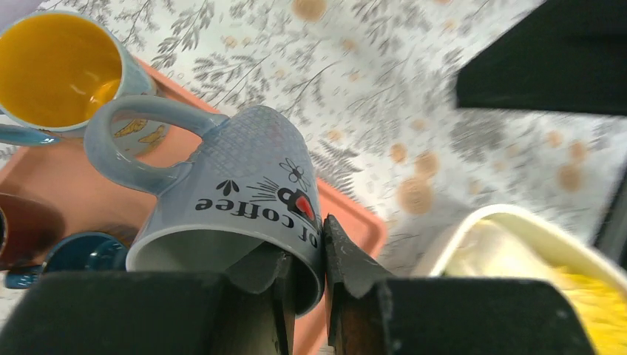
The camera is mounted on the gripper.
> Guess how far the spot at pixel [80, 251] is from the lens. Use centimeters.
26.3 centimeters.
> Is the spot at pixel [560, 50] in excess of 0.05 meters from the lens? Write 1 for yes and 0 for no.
1
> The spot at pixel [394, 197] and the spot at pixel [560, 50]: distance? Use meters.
0.283 meters.
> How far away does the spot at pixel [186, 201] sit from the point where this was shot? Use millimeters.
98 millimeters.
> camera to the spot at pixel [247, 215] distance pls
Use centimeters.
9.4 centimeters.
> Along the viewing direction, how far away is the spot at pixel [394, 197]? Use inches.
14.8 inches.
